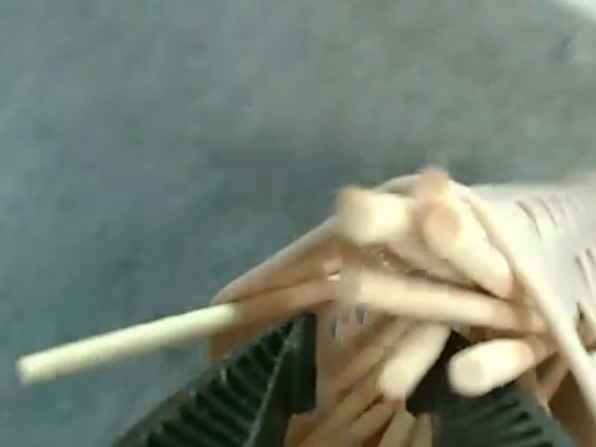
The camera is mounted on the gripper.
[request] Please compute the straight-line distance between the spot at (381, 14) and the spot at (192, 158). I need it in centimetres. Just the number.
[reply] 15.1
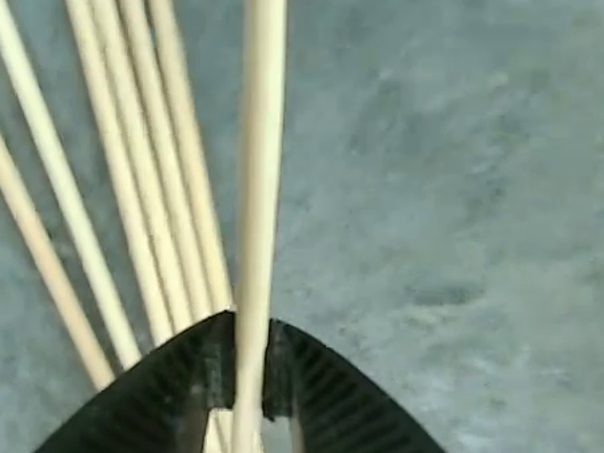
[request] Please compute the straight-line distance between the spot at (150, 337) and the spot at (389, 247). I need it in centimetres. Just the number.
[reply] 7.6
